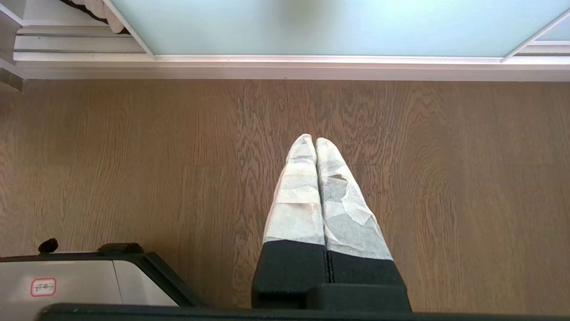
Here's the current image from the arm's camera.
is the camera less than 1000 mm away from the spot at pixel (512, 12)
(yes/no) Yes.
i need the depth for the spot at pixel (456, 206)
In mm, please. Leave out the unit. 686
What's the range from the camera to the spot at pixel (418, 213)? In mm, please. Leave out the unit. 681
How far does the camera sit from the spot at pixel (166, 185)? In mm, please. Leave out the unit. 689
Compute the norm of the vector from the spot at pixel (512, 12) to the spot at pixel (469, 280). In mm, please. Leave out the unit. 566
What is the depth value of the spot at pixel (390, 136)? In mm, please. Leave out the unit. 715
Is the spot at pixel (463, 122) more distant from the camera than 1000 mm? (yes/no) No.
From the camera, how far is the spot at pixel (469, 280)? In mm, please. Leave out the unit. 655
